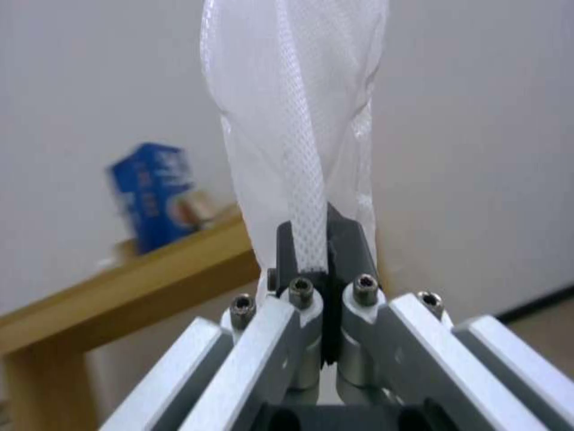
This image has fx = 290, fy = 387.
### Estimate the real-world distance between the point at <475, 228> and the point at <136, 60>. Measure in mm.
About 1757 mm.

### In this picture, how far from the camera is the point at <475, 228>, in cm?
About 148.9 cm.

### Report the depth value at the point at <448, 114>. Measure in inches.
About 58.2 in.

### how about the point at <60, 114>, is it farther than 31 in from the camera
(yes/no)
Yes.

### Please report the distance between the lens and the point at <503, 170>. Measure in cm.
About 148.6 cm.

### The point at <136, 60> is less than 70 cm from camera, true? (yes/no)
No.

